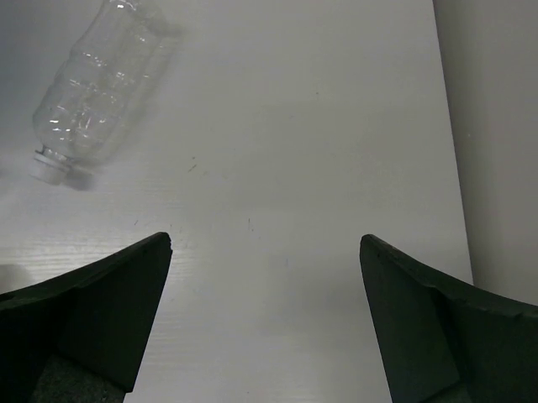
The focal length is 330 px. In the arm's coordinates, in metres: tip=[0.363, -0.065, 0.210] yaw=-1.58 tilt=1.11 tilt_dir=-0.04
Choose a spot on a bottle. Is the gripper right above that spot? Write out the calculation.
Bottle: pixel (79, 113)
Where the gripper would land: (262, 262)
Offset right in the image ~ -0.202 m
Offset up in the image ~ 0.158 m
Image right, in the arm's axes = (cos(yaw), sin(yaw)) = (cos(-1.58), sin(-1.58)) = (-0.009, -1.000)
Image up, in the arm's axes = (-sin(yaw), cos(yaw)) = (1.000, -0.009)
Move = offset right * image right + offset up * image up = -0.202 * (-0.009, -1.000) + 0.158 * (1.000, -0.009) = (0.160, 0.201) m
New position = tip + move = (0.363, -0.065) + (0.160, 0.201) = (0.523, 0.136) m
Length of the move = sqrt(0.160**2 + 0.201**2) = 0.257 m
Lined up (within 0.02 m)? 0.257 >= 0.02, so no
